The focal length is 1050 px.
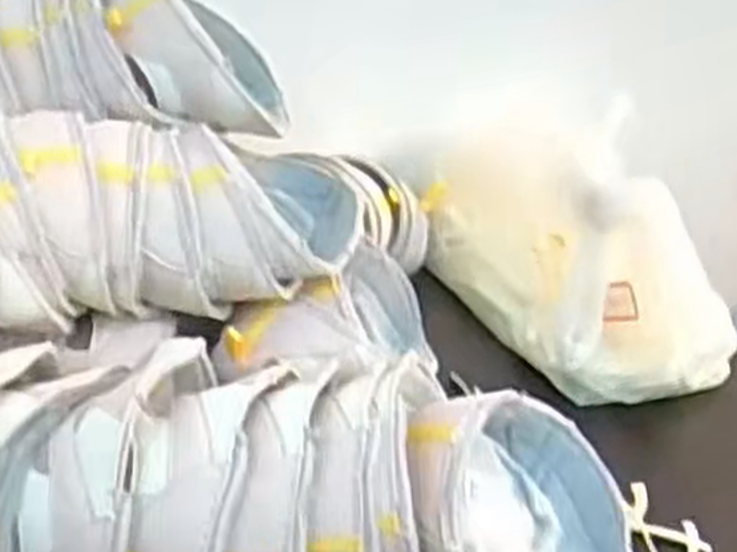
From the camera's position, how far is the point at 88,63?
1.807 feet

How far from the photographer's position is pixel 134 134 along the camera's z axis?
1.729ft

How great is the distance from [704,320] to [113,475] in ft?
1.35

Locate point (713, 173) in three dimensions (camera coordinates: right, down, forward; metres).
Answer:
(0.451, -0.135, 1.369)

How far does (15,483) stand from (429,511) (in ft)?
0.57

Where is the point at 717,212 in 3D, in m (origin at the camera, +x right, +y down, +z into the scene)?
(0.457, -0.083, 1.372)

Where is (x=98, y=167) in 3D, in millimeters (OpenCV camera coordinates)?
(-128, -51, 497)

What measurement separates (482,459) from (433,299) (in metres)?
0.28

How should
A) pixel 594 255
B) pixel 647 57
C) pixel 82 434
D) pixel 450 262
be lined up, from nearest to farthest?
pixel 82 434, pixel 594 255, pixel 450 262, pixel 647 57

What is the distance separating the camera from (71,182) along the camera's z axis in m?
0.49

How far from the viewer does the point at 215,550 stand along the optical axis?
0.42 m

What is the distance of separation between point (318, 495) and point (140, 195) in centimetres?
17.1

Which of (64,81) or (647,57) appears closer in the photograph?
(64,81)

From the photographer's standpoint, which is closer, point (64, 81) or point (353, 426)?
point (353, 426)

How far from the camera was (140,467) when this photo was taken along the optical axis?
0.42 m

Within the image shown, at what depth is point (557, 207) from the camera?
78.1 centimetres

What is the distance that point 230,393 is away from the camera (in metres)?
0.45

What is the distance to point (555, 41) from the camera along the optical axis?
91.1 cm

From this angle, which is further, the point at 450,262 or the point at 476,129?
the point at 476,129

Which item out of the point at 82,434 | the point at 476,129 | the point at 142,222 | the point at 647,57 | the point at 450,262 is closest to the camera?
the point at 82,434

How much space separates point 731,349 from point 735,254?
2.348 feet

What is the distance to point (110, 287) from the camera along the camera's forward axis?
502 millimetres

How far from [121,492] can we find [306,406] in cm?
8.5
